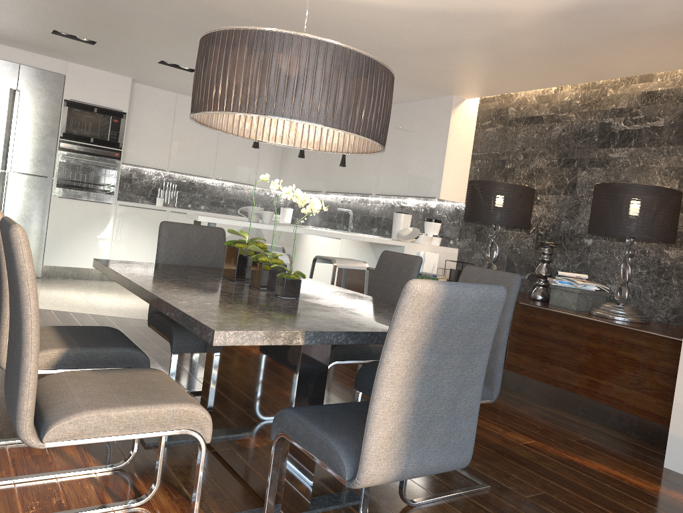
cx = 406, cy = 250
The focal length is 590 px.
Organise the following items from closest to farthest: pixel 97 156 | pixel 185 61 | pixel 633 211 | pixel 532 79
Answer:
1. pixel 633 211
2. pixel 532 79
3. pixel 185 61
4. pixel 97 156

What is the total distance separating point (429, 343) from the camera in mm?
1537

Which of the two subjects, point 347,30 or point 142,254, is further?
point 142,254

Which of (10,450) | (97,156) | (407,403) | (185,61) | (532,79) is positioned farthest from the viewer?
(97,156)

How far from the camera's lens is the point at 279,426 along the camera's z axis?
184 cm

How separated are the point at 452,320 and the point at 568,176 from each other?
383 cm

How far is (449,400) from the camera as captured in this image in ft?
5.35

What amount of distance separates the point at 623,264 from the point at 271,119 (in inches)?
118

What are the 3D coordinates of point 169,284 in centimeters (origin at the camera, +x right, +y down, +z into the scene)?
(-90, 13, 222)

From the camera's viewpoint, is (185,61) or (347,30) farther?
(185,61)

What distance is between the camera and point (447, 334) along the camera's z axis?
5.13ft

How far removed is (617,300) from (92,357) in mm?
3380

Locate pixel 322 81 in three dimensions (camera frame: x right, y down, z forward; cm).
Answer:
(-30, -60, 209)

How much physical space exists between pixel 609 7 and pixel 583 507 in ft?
8.65

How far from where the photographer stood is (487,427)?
138 inches

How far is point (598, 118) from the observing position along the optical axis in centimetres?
489

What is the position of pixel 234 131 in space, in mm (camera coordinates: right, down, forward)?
(-759, -528, 2598)

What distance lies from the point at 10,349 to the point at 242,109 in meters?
1.03

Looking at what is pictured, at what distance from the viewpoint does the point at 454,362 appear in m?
1.61

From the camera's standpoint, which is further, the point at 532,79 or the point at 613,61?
the point at 532,79

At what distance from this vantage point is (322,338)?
1703 mm

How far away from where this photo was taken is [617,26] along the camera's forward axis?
141 inches

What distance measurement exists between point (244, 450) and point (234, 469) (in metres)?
0.13
